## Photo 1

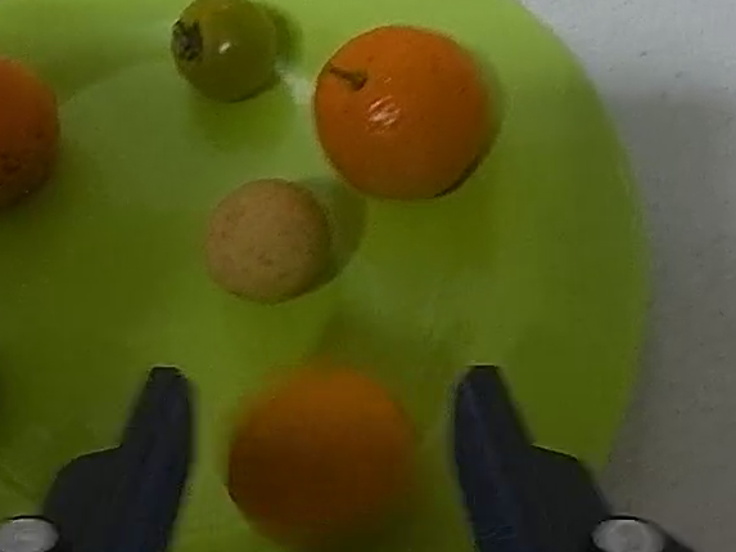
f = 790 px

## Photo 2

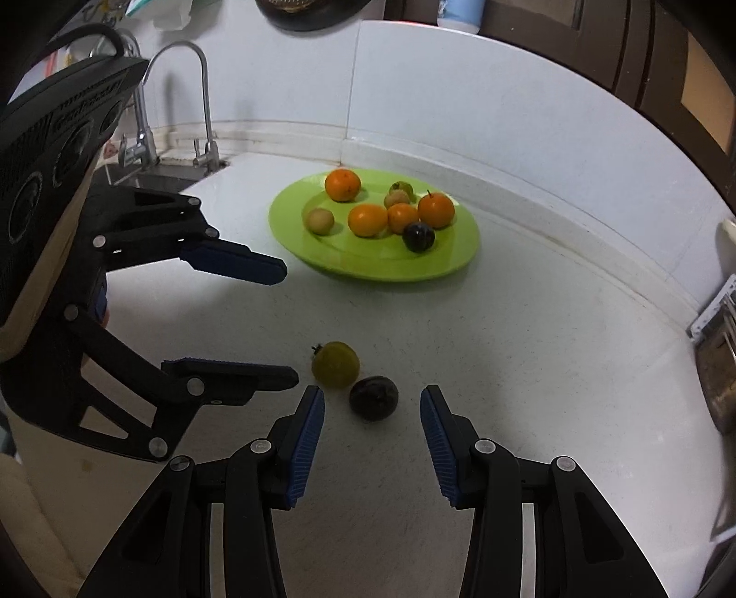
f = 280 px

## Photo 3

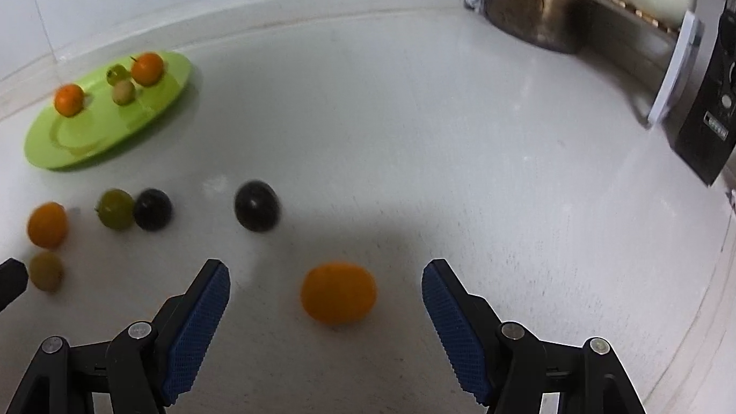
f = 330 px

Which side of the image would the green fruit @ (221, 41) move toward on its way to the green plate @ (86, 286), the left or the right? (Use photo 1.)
left

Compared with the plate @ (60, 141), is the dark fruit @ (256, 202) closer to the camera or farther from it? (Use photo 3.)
closer

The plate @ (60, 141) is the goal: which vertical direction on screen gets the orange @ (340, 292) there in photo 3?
up

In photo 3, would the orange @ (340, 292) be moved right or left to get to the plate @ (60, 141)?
left

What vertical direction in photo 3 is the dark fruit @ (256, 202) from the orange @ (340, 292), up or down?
up

